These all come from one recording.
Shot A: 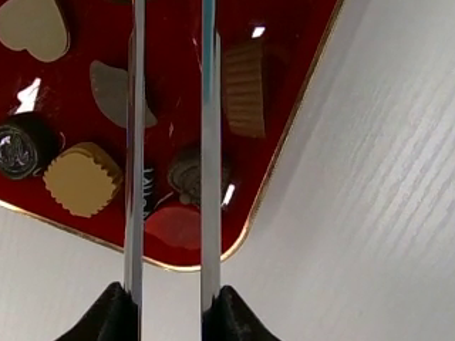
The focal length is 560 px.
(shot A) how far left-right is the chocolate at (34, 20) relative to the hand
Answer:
left: 0.055 metres
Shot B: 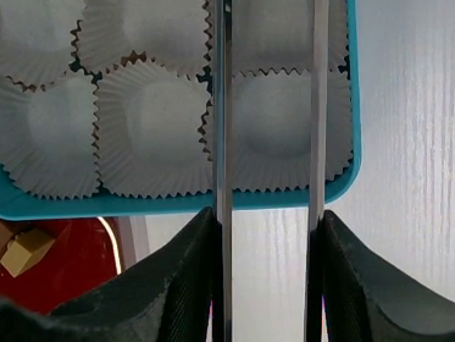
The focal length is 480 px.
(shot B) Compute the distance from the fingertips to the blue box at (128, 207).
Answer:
0.104 metres
